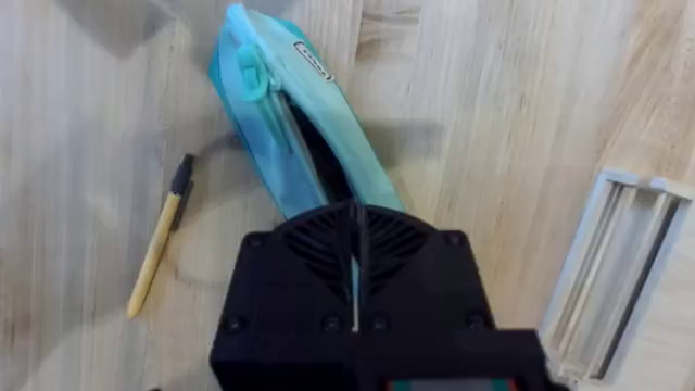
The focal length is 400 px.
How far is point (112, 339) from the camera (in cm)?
34.0
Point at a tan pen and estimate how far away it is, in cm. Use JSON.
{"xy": [169, 213], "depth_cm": 31.8}
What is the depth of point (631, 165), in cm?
36.6
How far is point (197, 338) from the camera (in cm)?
34.7
